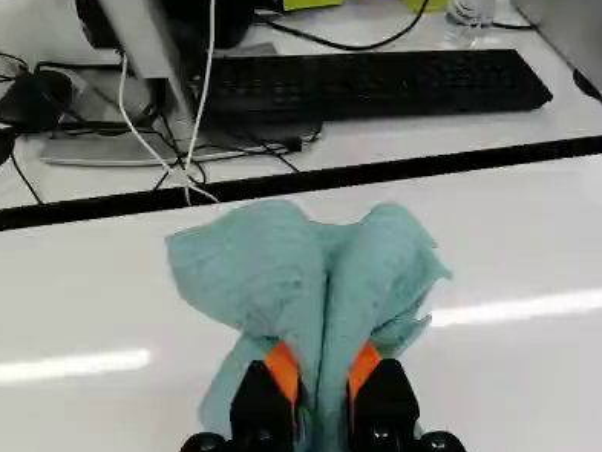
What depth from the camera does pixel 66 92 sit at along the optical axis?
1.663 ft

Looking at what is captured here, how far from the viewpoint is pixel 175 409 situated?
290mm

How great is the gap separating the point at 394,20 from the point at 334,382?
2.085 ft

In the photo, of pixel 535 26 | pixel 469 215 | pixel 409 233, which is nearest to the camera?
pixel 409 233

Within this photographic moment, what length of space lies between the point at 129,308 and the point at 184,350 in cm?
7.3

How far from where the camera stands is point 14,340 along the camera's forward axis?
0.337 m

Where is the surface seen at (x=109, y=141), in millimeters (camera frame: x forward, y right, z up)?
(472, -227, 96)

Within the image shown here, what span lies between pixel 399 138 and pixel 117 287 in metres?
0.362

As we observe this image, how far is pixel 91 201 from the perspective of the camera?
1.433ft

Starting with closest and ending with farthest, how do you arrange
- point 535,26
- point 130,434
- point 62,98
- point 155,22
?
point 130,434, point 155,22, point 62,98, point 535,26

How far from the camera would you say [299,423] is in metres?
0.117

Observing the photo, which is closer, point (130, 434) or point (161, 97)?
point (130, 434)

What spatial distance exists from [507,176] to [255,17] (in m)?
0.449

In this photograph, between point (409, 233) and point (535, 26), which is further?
point (535, 26)

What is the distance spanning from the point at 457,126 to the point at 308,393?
1.473 feet

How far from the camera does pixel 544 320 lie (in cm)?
32.2

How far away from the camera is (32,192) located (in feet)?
1.424

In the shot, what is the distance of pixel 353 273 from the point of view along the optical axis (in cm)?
14.0

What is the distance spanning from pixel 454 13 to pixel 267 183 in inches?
15.42

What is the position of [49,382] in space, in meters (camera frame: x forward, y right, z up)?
(0.310, -0.218, -0.136)

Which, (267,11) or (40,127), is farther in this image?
(267,11)

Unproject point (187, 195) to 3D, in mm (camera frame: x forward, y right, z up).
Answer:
(432, -127, 31)

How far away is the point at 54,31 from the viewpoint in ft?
1.991
